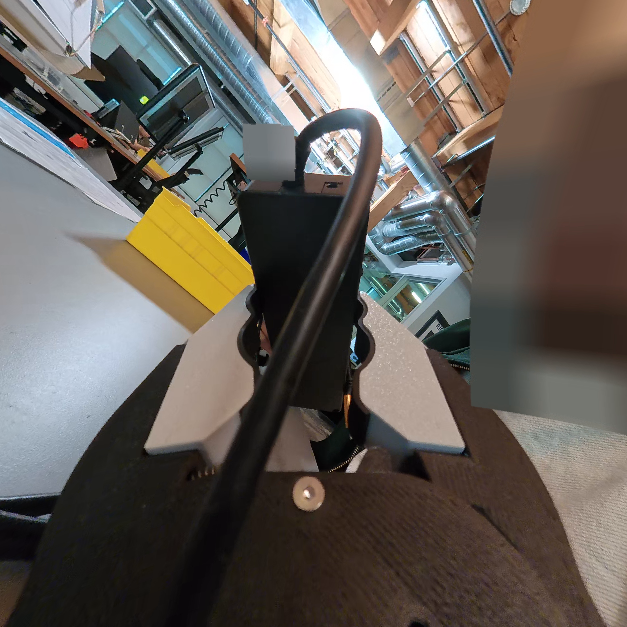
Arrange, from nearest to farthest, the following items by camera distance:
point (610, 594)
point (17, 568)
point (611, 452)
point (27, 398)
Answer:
point (17, 568) < point (27, 398) < point (610, 594) < point (611, 452)

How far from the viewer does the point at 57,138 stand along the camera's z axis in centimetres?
59.6

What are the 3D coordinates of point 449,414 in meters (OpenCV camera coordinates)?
(0.036, 0.027, 0.070)

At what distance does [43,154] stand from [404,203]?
3.24 meters

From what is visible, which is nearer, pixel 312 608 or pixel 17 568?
pixel 312 608

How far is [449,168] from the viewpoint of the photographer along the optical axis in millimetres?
3117

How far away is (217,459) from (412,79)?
3968 mm

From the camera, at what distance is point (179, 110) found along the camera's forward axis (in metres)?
1.11

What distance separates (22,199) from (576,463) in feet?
1.89

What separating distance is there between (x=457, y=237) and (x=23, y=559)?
337.2 centimetres

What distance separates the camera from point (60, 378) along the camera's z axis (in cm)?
14.8

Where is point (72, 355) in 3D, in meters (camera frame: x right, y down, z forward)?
(-0.151, 0.026, 0.166)

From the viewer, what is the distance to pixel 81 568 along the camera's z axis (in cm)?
4.4

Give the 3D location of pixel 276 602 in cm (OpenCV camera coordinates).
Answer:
(-0.5, 4.2, 3.8)

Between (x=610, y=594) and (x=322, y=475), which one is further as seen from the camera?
(x=610, y=594)

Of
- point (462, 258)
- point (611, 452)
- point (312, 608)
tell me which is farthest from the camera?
point (462, 258)

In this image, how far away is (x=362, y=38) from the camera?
2.26 meters

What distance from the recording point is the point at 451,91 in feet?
8.18

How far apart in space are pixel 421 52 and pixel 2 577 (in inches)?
154.19

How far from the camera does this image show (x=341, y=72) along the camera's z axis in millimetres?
2428

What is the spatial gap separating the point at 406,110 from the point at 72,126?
110.91 inches

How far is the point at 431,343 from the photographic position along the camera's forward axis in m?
0.49

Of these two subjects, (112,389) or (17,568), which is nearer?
(17,568)
